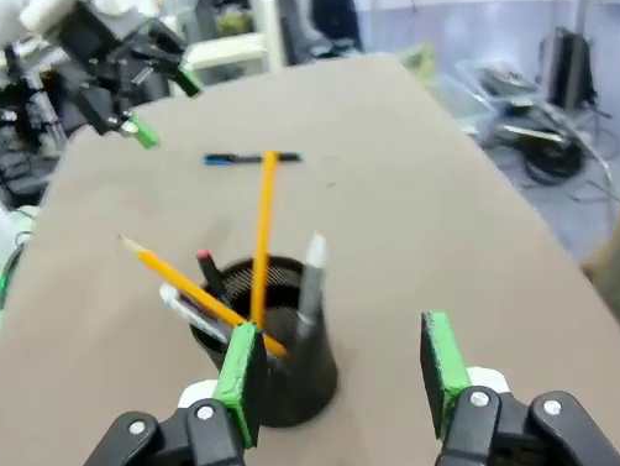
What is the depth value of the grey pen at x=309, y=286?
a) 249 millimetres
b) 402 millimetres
a

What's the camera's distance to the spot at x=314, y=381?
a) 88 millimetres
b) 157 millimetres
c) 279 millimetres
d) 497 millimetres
c

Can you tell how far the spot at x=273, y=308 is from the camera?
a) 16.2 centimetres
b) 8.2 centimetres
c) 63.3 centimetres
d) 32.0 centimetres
d

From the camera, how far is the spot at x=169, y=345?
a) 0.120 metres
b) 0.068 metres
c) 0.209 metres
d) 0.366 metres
d

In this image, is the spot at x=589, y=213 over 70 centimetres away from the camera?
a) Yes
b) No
a

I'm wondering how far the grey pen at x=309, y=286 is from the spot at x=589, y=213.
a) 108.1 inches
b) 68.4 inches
b

